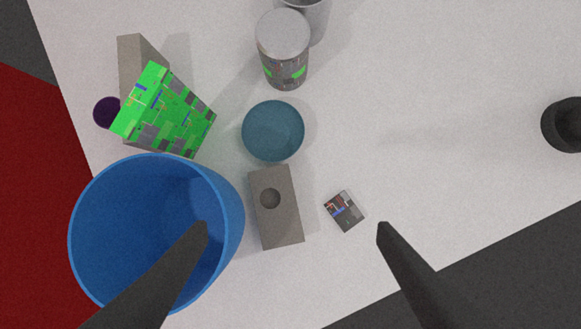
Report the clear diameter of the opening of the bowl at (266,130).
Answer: Roughly 9.8 cm
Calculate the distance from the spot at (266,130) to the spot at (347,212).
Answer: Roughly 18.7 cm
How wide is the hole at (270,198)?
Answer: Roughly 3.2 cm
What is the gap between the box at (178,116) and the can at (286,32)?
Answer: Roughly 10.4 cm
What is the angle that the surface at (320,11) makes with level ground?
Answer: Roughly 89°
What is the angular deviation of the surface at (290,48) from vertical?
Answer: Roughly 90°
